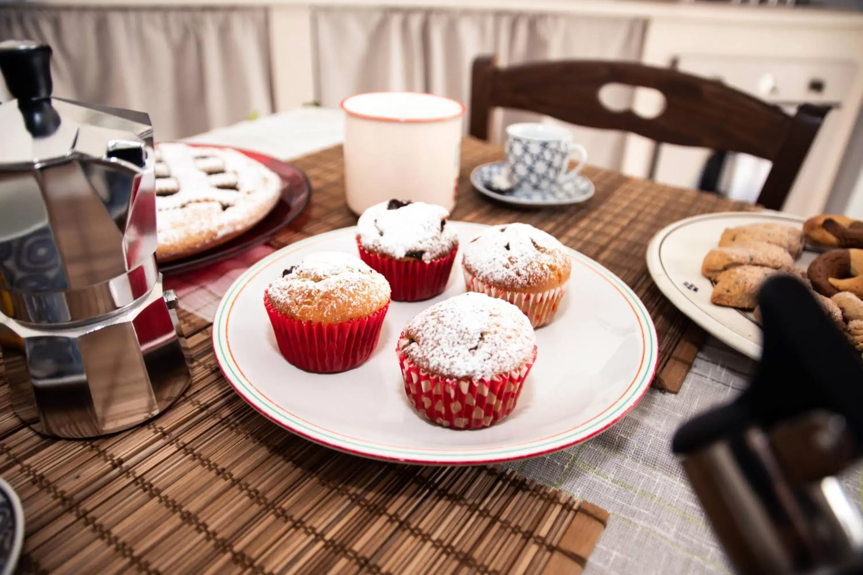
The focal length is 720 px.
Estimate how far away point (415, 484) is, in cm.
35.6
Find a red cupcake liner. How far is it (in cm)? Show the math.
Location: (462, 396)
Endpoints: (406, 392), (518, 397)
Size in pixels = sqrt((518 - 406)**2 + (397 - 392)**2) = 112 px
Actual size ~ 5.8 cm
Depth = focal length * actual size / size in pixels = 720 * 5.8 / 112 = 37.3 cm
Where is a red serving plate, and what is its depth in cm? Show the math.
Location: (264, 227)
Endpoints: (166, 275), (304, 173)
Size in pixels = sqrt((304 - 166)**2 + (275 - 173)**2) = 172 px
Actual size ~ 13.5 cm
Depth = focal length * actual size / size in pixels = 720 * 13.5 / 172 = 56.5 cm
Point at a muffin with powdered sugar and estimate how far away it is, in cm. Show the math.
Location: (466, 359)
Endpoints: (416, 408), (519, 311)
Size in pixels = sqrt((519 - 416)**2 + (408 - 311)**2) = 141 px
Actual size ~ 7.5 cm
Depth = focal length * actual size / size in pixels = 720 * 7.5 / 141 = 38.3 cm
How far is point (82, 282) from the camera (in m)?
0.34
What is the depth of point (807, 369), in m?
0.22
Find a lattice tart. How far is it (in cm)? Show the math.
Location: (208, 197)
Endpoints: (156, 218), (272, 172)
Size in pixels = sqrt((272 - 156)**2 + (218 - 172)**2) = 125 px
Actual size ~ 9.7 cm
Depth = focal length * actual size / size in pixels = 720 * 9.7 / 125 = 55.9 cm
